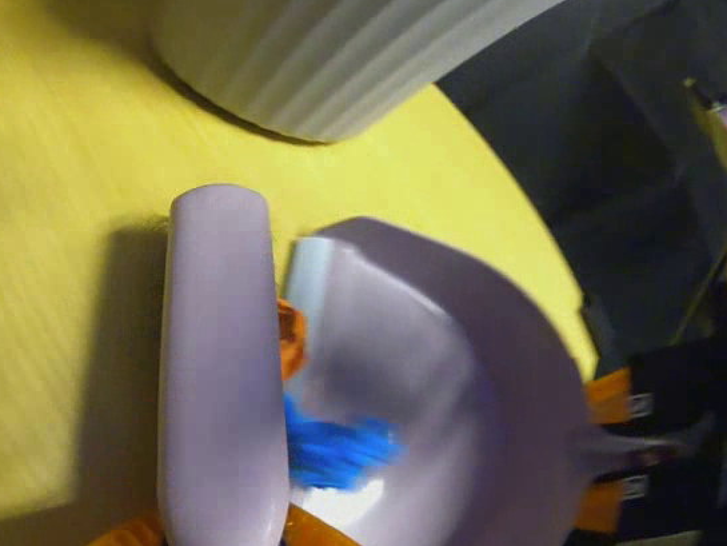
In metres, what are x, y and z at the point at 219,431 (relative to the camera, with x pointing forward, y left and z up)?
(0.093, 0.033, -0.044)

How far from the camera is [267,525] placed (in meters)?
0.08

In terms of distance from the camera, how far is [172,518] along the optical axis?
0.08m

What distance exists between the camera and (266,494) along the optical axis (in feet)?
0.29

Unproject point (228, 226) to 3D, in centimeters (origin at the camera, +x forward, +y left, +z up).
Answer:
(12.8, 4.1, 1.7)

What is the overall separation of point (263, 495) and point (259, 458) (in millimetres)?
11

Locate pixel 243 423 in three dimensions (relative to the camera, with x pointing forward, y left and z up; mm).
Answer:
(96, 28, -42)

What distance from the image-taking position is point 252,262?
0.12 metres

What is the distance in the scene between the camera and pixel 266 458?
0.09 meters

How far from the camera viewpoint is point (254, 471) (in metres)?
0.09

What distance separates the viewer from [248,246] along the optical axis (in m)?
0.13

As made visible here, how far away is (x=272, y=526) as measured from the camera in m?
0.08

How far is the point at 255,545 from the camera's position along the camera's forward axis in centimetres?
7.8
